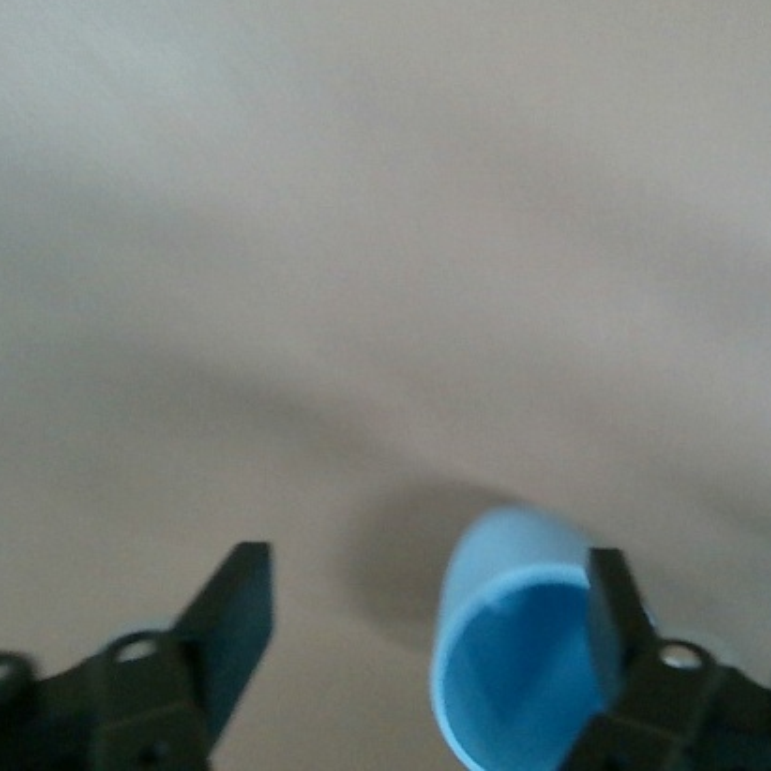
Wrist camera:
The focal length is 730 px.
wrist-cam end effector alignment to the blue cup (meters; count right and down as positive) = [0.03, 0.09]
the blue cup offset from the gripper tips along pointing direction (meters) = 0.11
